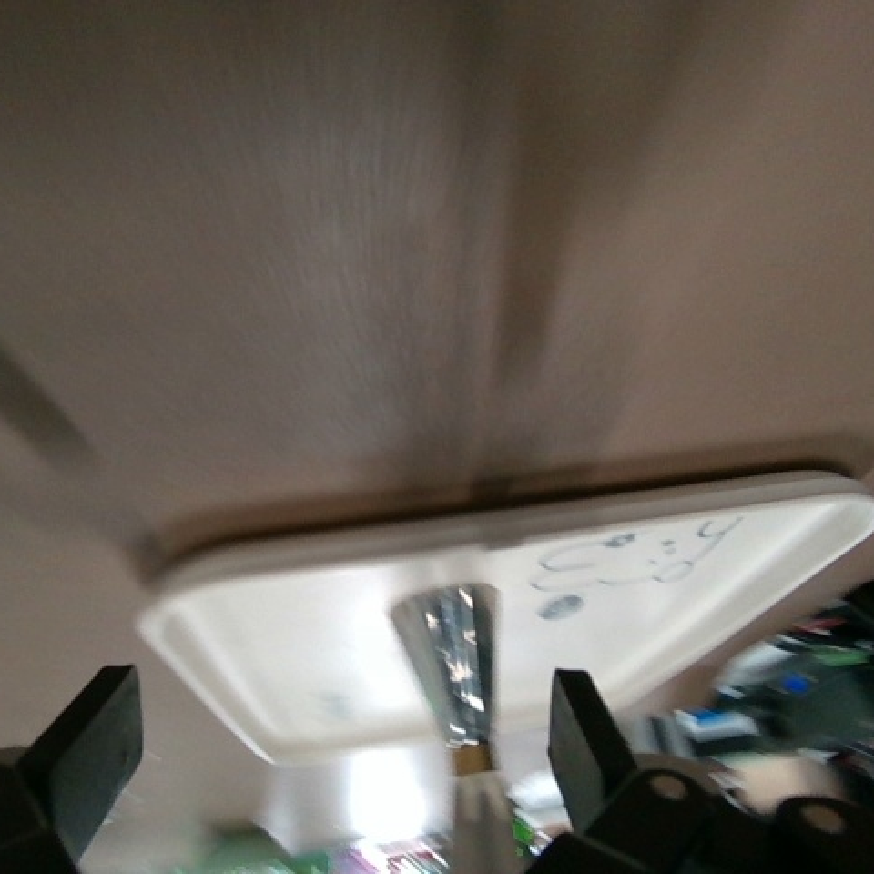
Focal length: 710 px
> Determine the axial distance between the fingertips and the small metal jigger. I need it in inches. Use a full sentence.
The remaining forward travel before the fingers are even with the small metal jigger is 3.3 in.
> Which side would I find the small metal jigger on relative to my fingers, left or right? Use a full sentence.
The lateral correction needed for the small metal jigger is to the right.
